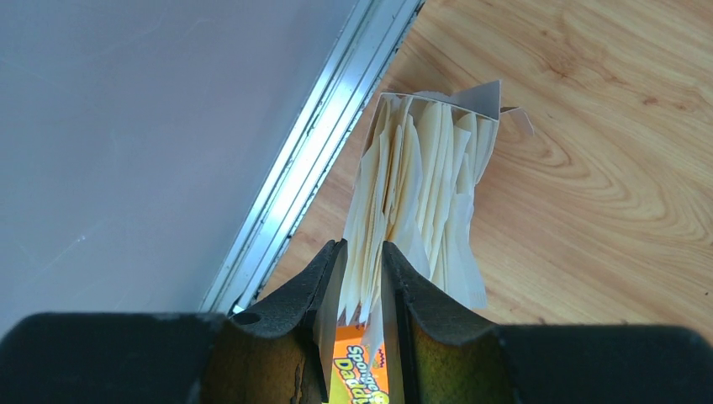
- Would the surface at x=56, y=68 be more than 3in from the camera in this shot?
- Yes
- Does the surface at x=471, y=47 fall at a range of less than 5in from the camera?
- No
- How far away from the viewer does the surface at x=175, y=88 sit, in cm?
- 15.2cm
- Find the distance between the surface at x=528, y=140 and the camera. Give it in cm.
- 27.9cm
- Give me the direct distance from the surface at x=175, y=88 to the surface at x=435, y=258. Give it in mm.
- 144mm
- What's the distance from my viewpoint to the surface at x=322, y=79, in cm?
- 32.9cm
